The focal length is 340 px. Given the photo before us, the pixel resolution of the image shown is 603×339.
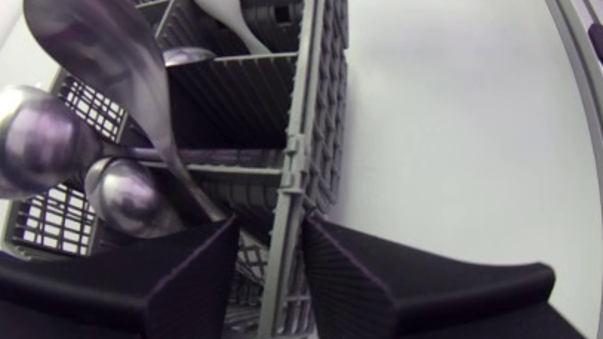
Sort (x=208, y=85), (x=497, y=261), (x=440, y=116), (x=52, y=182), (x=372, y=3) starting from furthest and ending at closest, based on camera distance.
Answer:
(x=372, y=3) > (x=440, y=116) > (x=497, y=261) > (x=208, y=85) > (x=52, y=182)

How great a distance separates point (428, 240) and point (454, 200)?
0.031 meters

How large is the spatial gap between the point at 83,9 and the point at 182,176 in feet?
0.232

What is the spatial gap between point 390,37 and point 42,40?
0.246 metres

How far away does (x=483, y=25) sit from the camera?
241mm

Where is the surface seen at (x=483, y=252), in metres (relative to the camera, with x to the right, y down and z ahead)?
(0.117, 0.055, 0.188)

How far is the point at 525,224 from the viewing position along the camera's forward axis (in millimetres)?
187

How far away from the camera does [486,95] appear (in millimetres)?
221

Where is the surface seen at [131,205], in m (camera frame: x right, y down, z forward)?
(-0.063, 0.014, 0.113)

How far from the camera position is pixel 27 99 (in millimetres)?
88

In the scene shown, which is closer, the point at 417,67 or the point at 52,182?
the point at 52,182

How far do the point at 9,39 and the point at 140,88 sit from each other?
66.2cm

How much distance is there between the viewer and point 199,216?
0.136 m

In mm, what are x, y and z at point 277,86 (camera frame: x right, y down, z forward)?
(-11, -38, 150)

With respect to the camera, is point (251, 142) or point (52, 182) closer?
point (52, 182)

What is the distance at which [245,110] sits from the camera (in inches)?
6.72

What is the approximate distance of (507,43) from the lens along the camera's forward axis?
0.231 m

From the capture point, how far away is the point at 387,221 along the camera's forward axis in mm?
209

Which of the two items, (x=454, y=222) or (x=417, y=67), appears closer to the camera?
(x=454, y=222)

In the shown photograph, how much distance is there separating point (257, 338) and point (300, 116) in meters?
0.072

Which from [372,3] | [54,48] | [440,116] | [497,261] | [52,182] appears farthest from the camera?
[372,3]

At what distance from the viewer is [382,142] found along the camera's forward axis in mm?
227

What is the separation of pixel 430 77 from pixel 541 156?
0.344 feet
